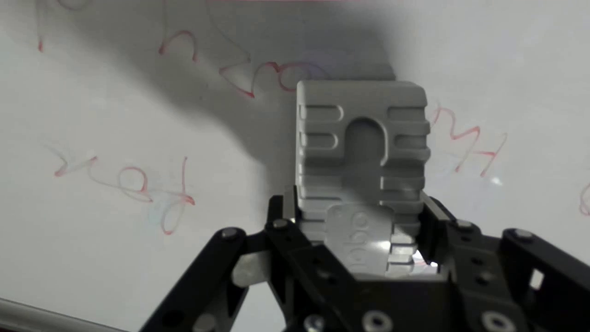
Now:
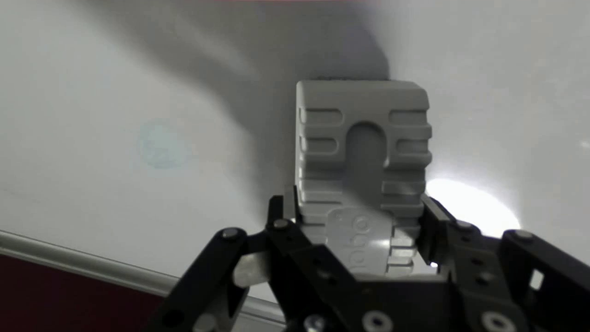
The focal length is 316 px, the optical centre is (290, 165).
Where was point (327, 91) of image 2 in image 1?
moved
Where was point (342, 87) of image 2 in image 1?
moved
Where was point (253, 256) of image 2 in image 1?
on the gripper
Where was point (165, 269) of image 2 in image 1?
out of view
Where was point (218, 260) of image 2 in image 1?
on the gripper
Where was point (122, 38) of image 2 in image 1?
out of view
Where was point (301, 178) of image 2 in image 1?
moved
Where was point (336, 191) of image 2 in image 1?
moved
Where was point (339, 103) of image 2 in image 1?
moved
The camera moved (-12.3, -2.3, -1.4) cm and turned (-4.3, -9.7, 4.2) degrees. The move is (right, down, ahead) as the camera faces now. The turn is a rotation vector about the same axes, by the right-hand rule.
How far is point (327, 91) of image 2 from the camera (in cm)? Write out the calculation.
Same point in image 1: it moved, so can't triangulate
Depth by eye ≈ 13.8 cm
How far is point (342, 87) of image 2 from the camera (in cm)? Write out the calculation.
Same point in image 1: it moved, so can't triangulate
Depth by eye ≈ 13.9 cm
